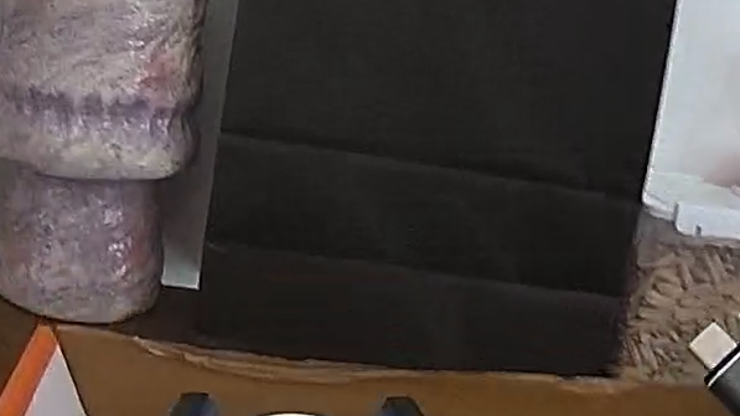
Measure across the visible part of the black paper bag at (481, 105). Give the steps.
Real size ≈ 25.5 cm
Endpoints: (228, 66), (655, 133)
Apparent size = √((655 - 228)² + (133 - 66)²) = 432 px
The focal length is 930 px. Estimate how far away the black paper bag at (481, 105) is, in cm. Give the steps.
Depth = focal length × real size / apparent size = 930 × 25.5 / 432 = 54.9 cm
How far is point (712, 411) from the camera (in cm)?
40.6
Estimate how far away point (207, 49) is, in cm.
59.3
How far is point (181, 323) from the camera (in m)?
0.581
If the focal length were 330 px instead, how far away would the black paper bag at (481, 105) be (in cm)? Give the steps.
Depth = focal length × real size / apparent size = 330 × 25.5 / 432 = 19.5 cm
